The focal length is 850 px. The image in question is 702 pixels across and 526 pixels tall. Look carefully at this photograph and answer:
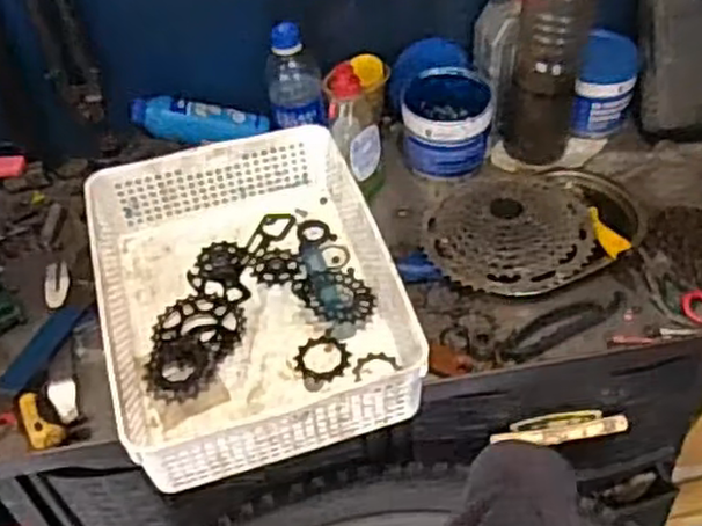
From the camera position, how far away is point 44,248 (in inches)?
36.44

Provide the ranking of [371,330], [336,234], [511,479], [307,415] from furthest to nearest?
[336,234] → [371,330] → [307,415] → [511,479]

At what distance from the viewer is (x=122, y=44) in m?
0.938

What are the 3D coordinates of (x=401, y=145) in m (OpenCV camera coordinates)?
(0.060, -0.138, 0.994)

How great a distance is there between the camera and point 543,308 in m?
0.803

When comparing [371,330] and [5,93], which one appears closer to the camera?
[371,330]

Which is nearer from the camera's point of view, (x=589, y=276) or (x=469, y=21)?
(x=589, y=276)

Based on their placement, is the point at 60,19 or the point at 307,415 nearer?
the point at 307,415

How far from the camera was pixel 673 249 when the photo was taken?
0.851 meters

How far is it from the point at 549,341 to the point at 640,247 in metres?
0.164

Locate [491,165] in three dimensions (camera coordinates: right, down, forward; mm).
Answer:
(165, -114, 980)

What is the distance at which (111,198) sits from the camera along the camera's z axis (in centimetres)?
85.7

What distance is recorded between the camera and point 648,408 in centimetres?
85.6

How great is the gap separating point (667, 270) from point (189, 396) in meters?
0.481

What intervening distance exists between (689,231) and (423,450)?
36.2cm

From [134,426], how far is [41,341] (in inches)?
5.98

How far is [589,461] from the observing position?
888mm

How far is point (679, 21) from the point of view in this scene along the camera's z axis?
93.7 centimetres

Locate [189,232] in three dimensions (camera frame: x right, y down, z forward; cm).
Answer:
(-16.4, -3.1, 88.3)

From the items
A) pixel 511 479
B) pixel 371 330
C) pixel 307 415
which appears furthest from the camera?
pixel 371 330

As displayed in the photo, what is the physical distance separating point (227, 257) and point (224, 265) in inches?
0.45

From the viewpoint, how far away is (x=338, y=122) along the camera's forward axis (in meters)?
0.899

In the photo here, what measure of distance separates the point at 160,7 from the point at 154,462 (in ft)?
1.647
